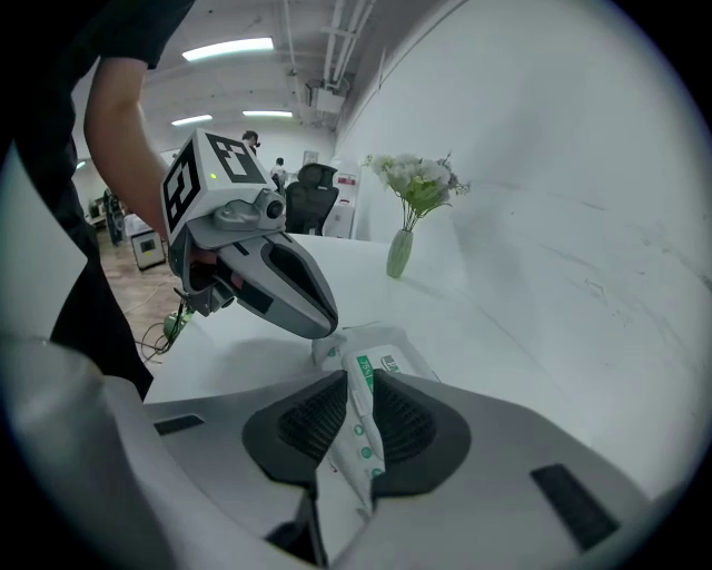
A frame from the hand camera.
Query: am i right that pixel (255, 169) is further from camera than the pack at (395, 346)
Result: No.
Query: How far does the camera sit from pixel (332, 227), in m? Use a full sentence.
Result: The z-distance from the camera to pixel (332, 227) is 1.890 m.
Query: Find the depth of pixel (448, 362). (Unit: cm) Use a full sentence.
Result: Pixel (448, 362) sits 23.7 cm from the camera.
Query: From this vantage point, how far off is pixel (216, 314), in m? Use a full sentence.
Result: From the lens, pixel (216, 314) is about 0.231 m away.
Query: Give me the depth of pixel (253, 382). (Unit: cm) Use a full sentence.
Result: The estimated depth of pixel (253, 382) from the camera is 15.6 cm.
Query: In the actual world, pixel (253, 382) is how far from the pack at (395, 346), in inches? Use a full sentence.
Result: The direct distance between pixel (253, 382) and the pack at (395, 346) works out to 6.6 in.
